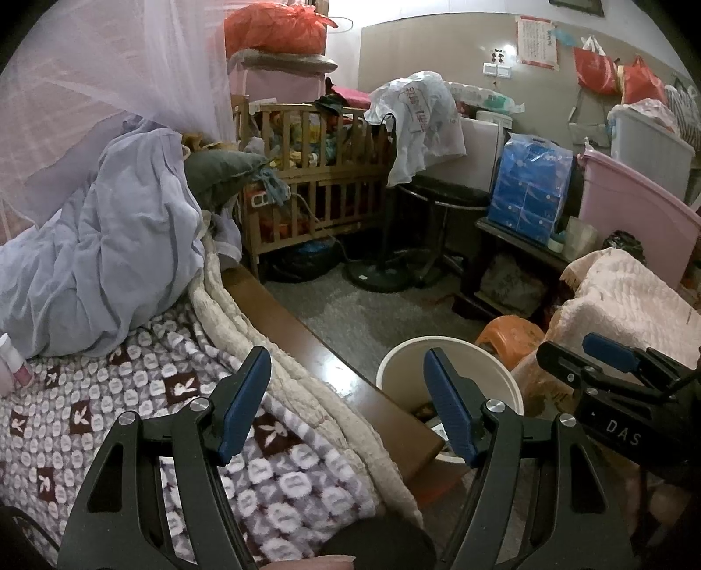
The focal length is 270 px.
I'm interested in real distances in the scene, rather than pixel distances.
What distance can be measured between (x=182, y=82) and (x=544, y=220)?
1.11 metres

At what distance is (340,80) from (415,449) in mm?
2248

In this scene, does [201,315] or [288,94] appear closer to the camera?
[201,315]

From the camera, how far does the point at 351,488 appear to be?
0.607ft

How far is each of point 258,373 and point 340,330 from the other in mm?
955

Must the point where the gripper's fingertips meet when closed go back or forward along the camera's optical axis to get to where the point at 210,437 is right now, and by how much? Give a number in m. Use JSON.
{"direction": "back", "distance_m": 0.062}

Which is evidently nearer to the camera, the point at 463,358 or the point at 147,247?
the point at 147,247

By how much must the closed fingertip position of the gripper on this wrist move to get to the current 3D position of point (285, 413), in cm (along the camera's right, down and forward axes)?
(-5.9, 8.6, 10.4)

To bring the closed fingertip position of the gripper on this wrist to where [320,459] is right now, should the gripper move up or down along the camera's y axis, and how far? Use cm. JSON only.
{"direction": "down", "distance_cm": 12.0}

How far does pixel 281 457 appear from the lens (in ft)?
0.69

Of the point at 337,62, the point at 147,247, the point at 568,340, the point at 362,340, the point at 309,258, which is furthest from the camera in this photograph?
the point at 337,62

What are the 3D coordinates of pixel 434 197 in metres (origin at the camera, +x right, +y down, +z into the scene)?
(0.383, -0.388, 1.089)

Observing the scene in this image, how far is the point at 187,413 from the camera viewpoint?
2.86 inches

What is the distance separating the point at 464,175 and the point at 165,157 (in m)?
1.18

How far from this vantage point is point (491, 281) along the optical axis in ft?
3.32

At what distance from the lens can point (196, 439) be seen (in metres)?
0.06

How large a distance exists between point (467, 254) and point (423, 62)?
1323 millimetres

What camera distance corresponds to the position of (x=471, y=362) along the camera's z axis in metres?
0.49

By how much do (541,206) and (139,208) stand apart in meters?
1.11

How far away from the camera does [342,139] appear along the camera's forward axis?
110.3 centimetres

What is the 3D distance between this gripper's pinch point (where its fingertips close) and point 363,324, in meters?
0.97

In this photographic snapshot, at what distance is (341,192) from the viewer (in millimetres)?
1244

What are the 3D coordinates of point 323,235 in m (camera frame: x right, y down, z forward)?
(-0.110, -0.249, 1.291)

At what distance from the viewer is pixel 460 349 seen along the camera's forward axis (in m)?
0.50

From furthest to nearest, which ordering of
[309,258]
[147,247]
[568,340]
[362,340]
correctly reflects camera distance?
[309,258]
[362,340]
[568,340]
[147,247]

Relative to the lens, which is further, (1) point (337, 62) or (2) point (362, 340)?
(1) point (337, 62)

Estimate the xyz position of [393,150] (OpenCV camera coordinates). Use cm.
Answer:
(19.6, -57.0, 101.6)
